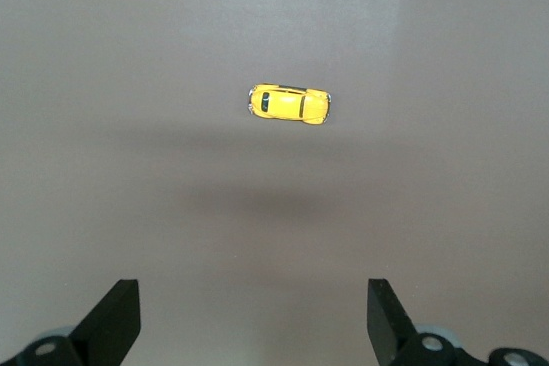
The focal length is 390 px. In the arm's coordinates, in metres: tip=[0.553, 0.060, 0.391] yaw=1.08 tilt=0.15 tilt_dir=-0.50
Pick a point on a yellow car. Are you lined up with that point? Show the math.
Yellow car: at (272, 101)
Spot straight below the gripper: (272, 120)
Error right in the picture ≈ 0.001 m
Error up in the picture ≈ 0.029 m
Picture right, in the arm's axes = (cos(yaw), sin(yaw)) = (cos(1.08), sin(1.08)) = (0.471, 0.882)
Picture up, in the arm's axes = (-sin(yaw), cos(yaw)) = (-0.882, 0.471)
Move = error right × picture right + error up × picture up = 0.001 × (0.471, 0.882) + 0.029 × (-0.882, 0.471) = (-0.025, 0.015) m
New position = tip + move = (0.553, 0.060) + (-0.025, 0.015) = (0.528, 0.075) m
Distance to move = √((-0.025)² + 0.015²) = 0.029 m
Lined up (within 0.02 m)? 0.029 ≥ 0.02, so no
